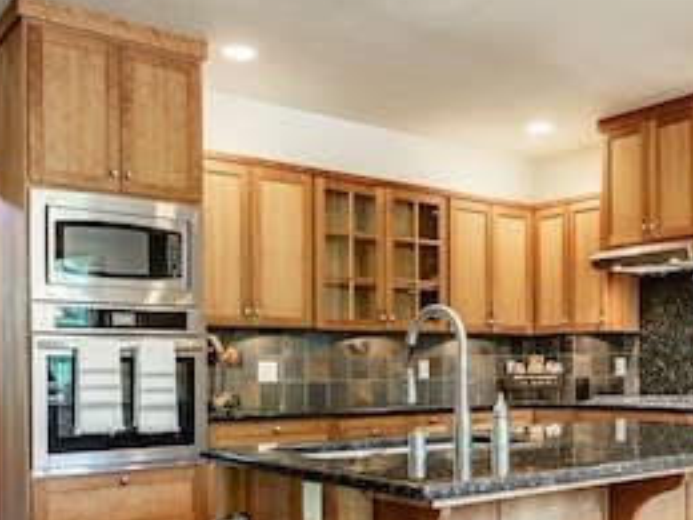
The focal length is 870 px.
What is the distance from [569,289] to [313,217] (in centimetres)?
191

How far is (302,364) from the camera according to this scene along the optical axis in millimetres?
5427

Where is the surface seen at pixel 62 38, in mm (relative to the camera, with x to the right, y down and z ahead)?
(-1180, -916, 4097)

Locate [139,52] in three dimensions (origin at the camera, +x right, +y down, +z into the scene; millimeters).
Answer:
(-903, -913, 4279)

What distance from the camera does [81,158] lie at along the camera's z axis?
4065mm

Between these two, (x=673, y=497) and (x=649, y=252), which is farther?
(x=649, y=252)

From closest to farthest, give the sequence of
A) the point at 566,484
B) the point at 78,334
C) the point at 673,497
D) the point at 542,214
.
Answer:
the point at 566,484, the point at 673,497, the point at 78,334, the point at 542,214

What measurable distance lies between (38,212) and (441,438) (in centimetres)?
207

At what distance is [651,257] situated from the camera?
5166 millimetres

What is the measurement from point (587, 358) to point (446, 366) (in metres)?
1.04

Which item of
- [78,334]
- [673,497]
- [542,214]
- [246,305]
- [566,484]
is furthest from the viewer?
[542,214]

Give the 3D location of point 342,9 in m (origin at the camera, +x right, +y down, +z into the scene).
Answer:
(0.01, -1.08, 4.04)

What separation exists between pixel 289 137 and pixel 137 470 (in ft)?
7.80

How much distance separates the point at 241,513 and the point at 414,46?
2771 millimetres

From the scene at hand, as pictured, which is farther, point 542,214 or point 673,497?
point 542,214

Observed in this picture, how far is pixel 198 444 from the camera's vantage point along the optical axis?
4.18m

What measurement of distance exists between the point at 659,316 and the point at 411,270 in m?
1.67

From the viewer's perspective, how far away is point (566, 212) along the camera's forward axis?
599 centimetres

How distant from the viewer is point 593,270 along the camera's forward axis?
18.9 feet

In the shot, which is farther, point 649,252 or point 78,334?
point 649,252

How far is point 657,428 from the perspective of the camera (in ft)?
9.57

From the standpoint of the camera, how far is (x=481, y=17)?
4048mm

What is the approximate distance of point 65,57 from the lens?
409cm
